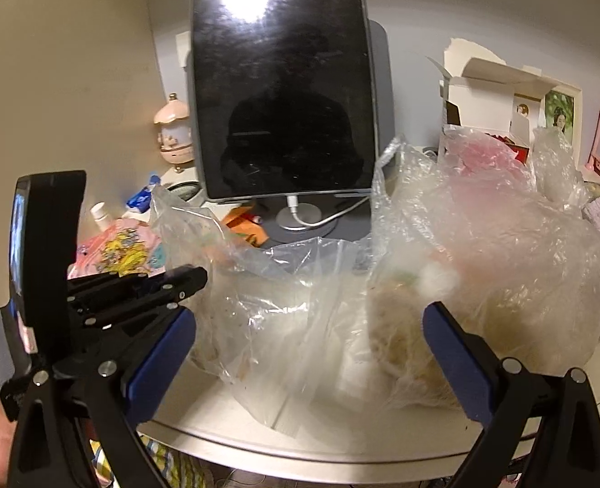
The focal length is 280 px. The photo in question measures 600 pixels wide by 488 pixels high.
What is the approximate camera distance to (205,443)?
19.2 centimetres

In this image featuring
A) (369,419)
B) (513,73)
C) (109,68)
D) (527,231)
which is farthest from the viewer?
(109,68)

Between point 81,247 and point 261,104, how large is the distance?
376 mm

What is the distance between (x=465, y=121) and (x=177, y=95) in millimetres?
633

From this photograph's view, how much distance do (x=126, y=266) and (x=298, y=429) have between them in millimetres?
325

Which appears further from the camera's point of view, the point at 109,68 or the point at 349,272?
the point at 109,68

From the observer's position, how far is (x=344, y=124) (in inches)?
11.40

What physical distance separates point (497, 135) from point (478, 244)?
24.8 centimetres

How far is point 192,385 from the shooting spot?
0.23m

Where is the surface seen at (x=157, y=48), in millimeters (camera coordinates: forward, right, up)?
(492, -357, 474)

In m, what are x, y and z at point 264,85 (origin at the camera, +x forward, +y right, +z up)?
(0.278, -0.041, 0.179)

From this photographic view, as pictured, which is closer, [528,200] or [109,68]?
[528,200]

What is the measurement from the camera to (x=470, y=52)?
0.29 meters

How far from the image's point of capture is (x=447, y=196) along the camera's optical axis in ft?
0.66

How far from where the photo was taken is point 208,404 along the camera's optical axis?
0.21 metres

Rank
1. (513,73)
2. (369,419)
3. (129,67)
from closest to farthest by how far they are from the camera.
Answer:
1. (369,419)
2. (513,73)
3. (129,67)

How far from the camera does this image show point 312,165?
310mm

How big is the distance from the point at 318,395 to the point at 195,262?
0.15 metres

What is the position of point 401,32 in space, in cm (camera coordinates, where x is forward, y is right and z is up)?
(42.0, 20.6, 43.1)

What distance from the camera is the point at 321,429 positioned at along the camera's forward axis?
18.9 cm

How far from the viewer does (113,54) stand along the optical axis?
0.37 metres

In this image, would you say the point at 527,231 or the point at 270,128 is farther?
the point at 270,128

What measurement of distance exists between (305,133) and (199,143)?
133 mm
